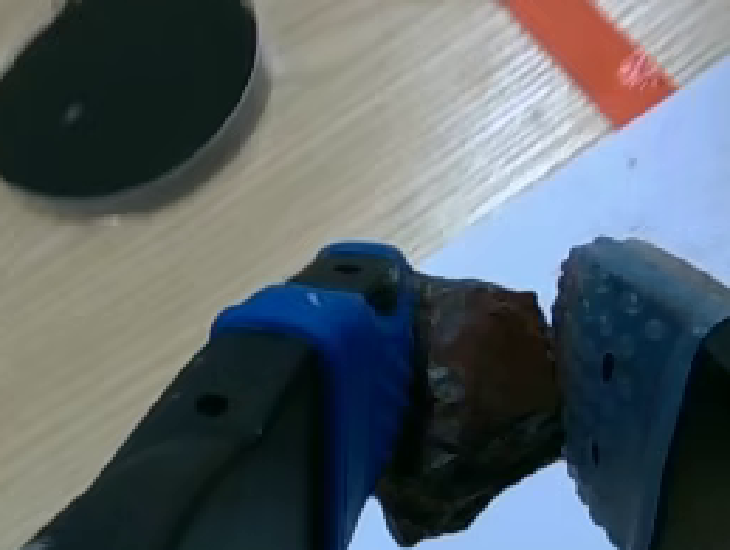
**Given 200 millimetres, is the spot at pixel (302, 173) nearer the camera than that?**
no

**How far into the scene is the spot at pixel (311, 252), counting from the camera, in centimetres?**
28.7 centimetres

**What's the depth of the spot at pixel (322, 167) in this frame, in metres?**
0.296 metres

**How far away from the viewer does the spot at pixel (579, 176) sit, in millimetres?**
280 millimetres

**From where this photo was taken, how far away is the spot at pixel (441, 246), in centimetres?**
28.1 centimetres

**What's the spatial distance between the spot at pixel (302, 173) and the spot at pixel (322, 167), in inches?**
0.2 inches

